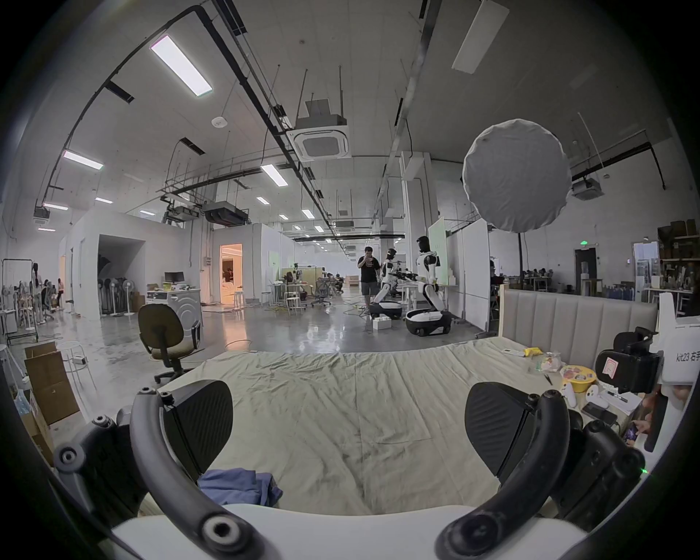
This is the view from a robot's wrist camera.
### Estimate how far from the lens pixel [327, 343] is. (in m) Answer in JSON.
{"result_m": 3.04}

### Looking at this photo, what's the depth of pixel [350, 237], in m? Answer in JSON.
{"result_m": 8.10}

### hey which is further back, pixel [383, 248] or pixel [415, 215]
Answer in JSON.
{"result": "pixel [383, 248]"}

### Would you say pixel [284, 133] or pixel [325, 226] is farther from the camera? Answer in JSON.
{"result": "pixel [325, 226]"}

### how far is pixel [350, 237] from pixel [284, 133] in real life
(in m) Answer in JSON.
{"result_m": 5.35}

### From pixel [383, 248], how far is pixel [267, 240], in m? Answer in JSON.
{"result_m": 4.52}

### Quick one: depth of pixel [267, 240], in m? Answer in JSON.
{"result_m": 7.42}

